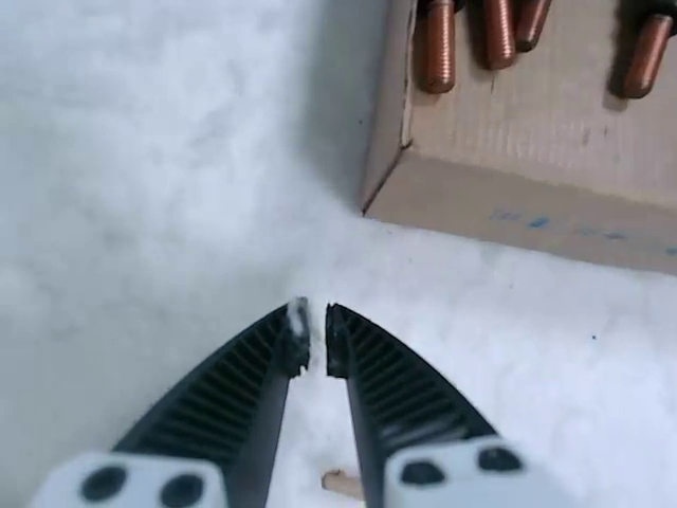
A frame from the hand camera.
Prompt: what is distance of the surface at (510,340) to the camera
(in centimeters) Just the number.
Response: 16.2

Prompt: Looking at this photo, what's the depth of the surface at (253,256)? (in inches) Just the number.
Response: 6.1

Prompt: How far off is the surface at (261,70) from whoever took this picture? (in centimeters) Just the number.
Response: 17.0

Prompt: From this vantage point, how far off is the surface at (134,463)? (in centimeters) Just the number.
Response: 7.7

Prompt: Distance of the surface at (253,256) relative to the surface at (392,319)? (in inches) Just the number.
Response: 2.0

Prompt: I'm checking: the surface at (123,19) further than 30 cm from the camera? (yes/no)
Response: No.

